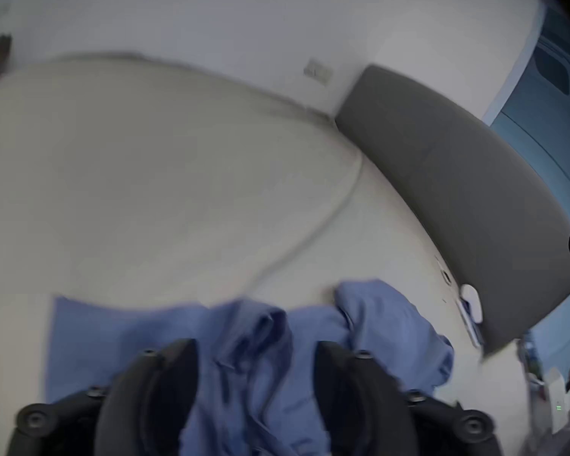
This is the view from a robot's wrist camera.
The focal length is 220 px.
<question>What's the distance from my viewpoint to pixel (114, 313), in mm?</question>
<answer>132 mm.</answer>
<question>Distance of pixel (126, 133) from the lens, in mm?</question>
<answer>285 mm.</answer>
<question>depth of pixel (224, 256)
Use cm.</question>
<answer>23.4 cm.</answer>
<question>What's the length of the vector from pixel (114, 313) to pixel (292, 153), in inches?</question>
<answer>20.9 in.</answer>
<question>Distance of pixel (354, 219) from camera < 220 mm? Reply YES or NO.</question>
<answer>NO.</answer>
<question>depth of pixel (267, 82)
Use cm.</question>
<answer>110.1 cm.</answer>
